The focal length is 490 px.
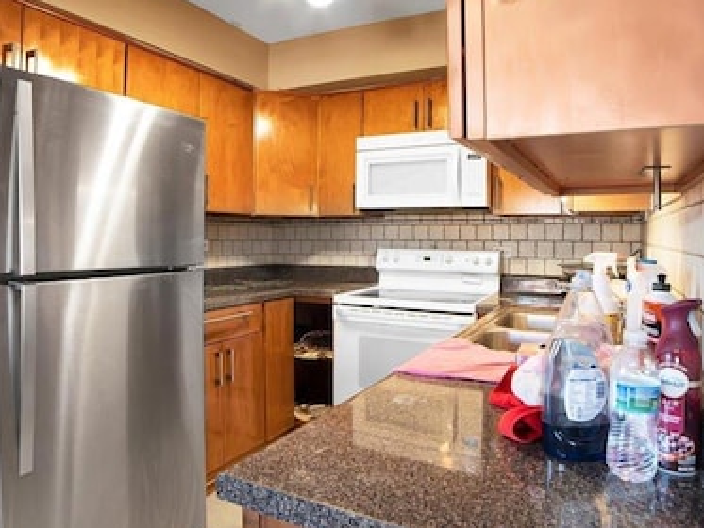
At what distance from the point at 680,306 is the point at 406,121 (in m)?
2.33

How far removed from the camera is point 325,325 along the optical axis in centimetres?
340

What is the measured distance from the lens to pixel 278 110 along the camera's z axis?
10.0ft

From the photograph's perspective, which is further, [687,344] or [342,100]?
[342,100]

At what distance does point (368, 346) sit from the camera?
2633 millimetres

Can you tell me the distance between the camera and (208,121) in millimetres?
2690

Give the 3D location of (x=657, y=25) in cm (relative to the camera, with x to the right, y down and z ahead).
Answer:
(30, -23, 47)

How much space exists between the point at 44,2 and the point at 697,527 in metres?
2.48

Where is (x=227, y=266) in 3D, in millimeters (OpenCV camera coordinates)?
(-824, 6, 3282)

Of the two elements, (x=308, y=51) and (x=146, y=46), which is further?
(x=308, y=51)

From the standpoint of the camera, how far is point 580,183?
1405 mm

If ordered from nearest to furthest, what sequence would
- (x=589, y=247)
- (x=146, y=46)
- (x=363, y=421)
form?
(x=363, y=421) < (x=146, y=46) < (x=589, y=247)

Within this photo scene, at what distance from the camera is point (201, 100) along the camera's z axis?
8.74 feet

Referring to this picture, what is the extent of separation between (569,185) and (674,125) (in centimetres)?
105

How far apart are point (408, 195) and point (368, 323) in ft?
2.46

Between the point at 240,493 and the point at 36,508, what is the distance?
3.71 ft

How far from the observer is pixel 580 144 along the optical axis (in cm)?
65

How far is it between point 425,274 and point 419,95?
3.55 feet

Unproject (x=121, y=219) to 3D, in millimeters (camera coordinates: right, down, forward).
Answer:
(-771, -155, 1653)

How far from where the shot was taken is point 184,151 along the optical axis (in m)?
1.87

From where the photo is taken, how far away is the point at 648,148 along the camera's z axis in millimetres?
686

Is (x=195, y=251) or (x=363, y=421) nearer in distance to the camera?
(x=363, y=421)

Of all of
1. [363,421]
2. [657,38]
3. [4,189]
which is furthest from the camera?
[4,189]
